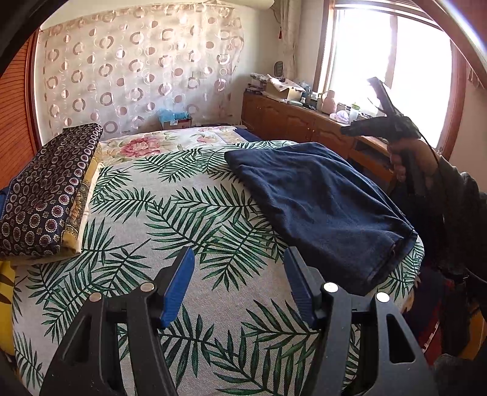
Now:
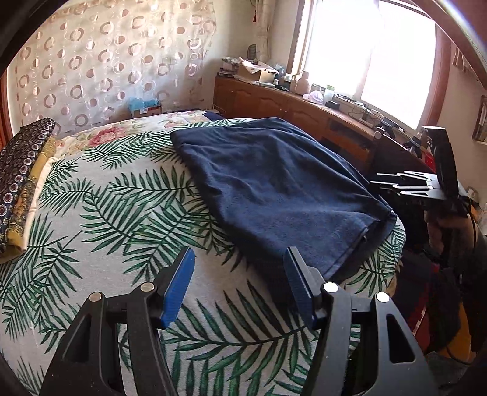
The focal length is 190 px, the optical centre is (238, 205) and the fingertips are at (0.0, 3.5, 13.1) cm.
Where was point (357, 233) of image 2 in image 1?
[388, 248]
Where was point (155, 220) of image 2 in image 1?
[227, 233]
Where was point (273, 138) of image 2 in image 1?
[317, 164]
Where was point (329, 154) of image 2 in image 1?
[363, 180]
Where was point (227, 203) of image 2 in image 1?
[289, 221]
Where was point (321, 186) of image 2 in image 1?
[358, 209]
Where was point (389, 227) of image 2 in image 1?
[410, 243]
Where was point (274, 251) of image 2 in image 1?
[334, 262]
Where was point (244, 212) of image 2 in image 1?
[303, 229]
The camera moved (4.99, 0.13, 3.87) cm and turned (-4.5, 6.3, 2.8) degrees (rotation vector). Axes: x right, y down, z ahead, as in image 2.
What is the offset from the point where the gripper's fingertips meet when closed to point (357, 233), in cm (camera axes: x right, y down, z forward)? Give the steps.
In image 1: (388, 248)
Lens distortion: too large to triangulate
Depth ~ 16.0 cm
Right of the camera ~ 11.8 cm
Down from the camera ~ 2.7 cm
Offset = (right, down, depth) - fingertips = (11.8, 2.7, 16.0) - (0.0, 3.5, 13.1) = (11.8, -0.8, 2.9) cm
If I closed now, would that point be between the fingertips? no
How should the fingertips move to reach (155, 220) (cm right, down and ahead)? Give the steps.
In image 1: (227, 233)
Lens distortion: too large to triangulate
Depth ~ 18.5 cm
Right of the camera ~ -8.7 cm
Down from the camera ~ 1.6 cm
Offset = (right, down, depth) - fingertips = (-8.7, 1.6, 18.5) - (0.0, 3.5, 13.1) = (-8.7, -1.9, 5.4) cm
If I closed now, would that point be between the fingertips? no
